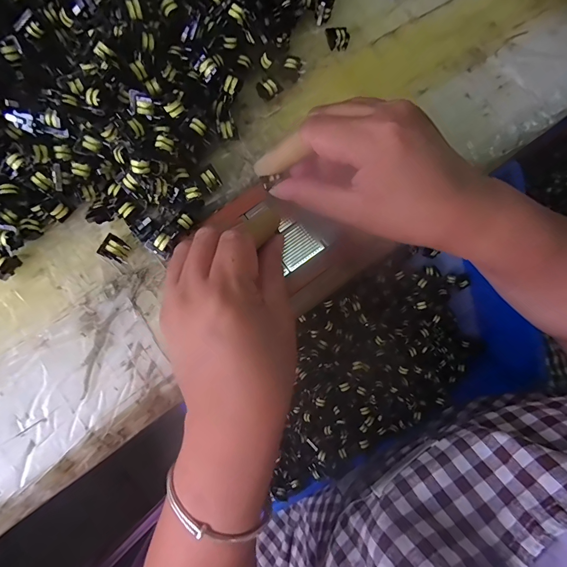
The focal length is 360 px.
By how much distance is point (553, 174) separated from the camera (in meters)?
0.614

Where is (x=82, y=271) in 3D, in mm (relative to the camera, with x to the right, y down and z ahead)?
(-129, -7, 230)

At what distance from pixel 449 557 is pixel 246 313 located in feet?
0.533

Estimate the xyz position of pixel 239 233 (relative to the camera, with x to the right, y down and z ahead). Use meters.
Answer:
(-0.022, -0.025, 0.182)

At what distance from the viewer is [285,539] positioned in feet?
1.274

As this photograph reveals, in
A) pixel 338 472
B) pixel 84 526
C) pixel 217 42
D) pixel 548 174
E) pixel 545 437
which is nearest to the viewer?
pixel 545 437

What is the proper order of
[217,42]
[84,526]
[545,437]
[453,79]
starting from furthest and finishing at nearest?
[84,526] > [453,79] > [217,42] > [545,437]

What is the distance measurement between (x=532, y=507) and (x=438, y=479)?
48 millimetres

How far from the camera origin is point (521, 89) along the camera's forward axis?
0.901 feet

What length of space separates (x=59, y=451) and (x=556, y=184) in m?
0.767

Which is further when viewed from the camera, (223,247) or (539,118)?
(539,118)

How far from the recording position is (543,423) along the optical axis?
224 mm

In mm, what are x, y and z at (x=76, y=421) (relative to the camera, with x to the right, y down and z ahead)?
(-125, 83, 215)

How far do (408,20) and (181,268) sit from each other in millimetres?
271

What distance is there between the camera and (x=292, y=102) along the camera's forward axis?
0.834 ft

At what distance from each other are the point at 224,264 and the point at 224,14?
0.177 m

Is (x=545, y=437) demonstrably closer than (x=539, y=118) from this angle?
Yes

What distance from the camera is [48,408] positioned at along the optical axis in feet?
0.704

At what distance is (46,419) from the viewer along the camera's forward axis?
0.214 metres

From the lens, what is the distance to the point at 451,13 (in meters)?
0.283

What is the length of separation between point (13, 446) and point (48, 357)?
55 millimetres

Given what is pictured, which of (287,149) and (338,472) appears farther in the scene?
(338,472)

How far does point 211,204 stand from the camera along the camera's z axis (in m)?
0.238
